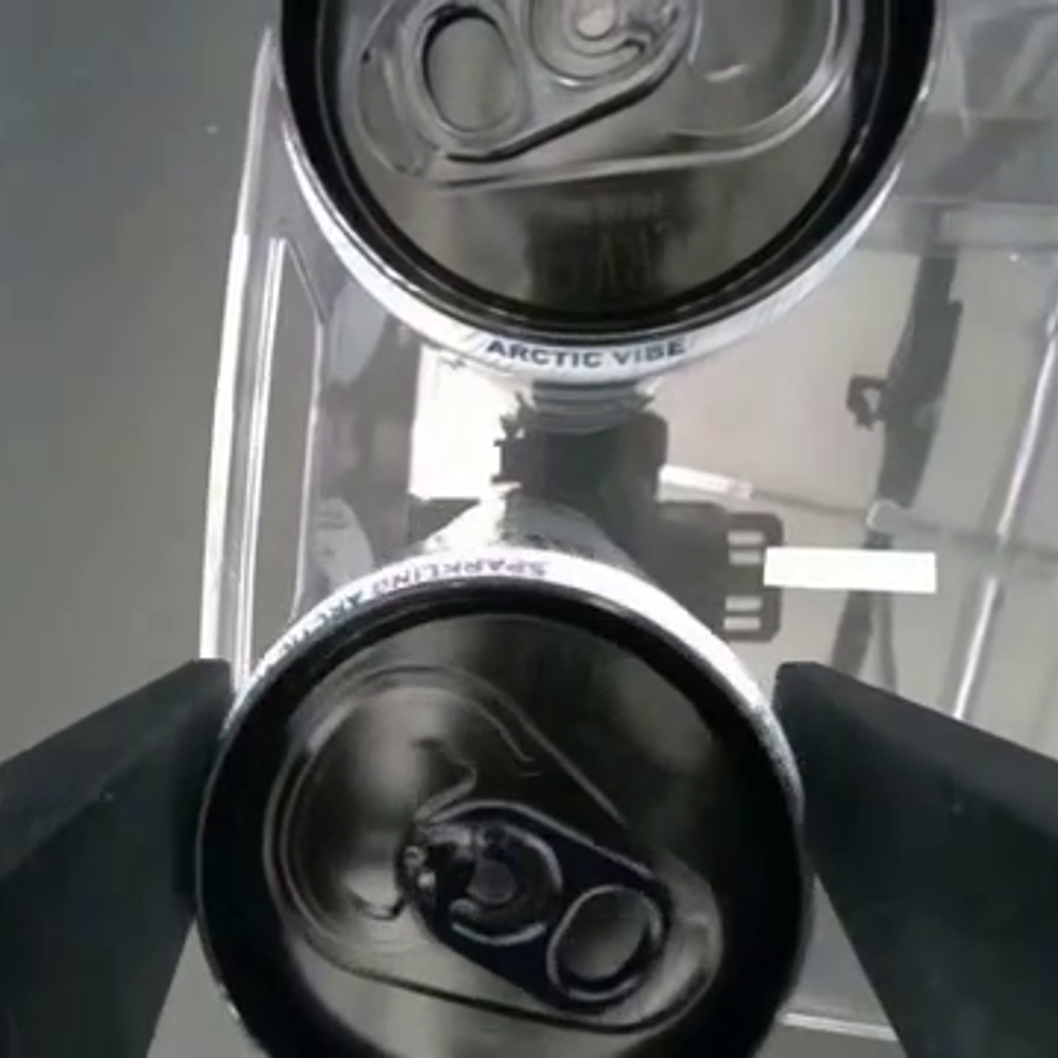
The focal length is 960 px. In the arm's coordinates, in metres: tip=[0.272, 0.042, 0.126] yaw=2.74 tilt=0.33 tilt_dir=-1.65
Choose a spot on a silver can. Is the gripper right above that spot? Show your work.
Silver can: at (498, 833)
Where the gripper would land: (525, 704)
Error right in the picture: about -0.003 m
Error up in the picture: about -0.007 m
Picture right, in the arm's axes = (cos(yaw), sin(yaw)) = (cos(2.74), sin(2.74)) = (-0.920, 0.391)
Picture up, in the arm's axes = (-sin(yaw), cos(yaw)) = (-0.391, -0.920)
Move = error right * picture right + error up * picture up = -0.003 * (-0.920, 0.391) + (-0.007) * (-0.391, -0.920) = (0.005, 0.005) m
Target = tip + move = (0.272, 0.042) + (0.005, 0.005) = (0.277, 0.047) m
Distance to move = sqrt(0.005^2 + 0.005^2) = 0.007 m
Lined up (within 0.02 m)? 0.007 < 0.02, so yes
